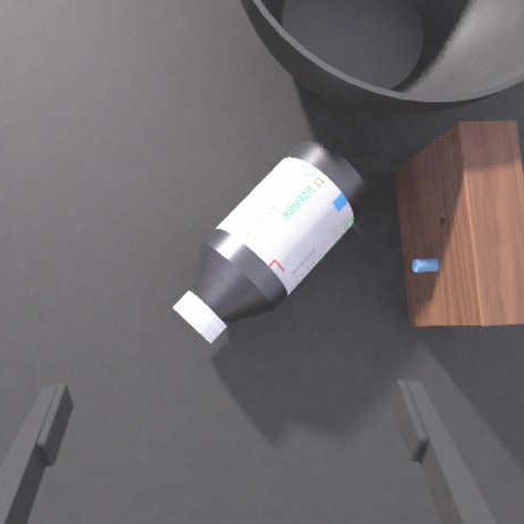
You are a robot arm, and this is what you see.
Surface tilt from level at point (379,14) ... 0 degrees
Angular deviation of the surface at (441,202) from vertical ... 0 degrees
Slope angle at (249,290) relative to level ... 38 degrees
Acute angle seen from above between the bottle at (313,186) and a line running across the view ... 47 degrees
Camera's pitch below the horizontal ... 78 degrees
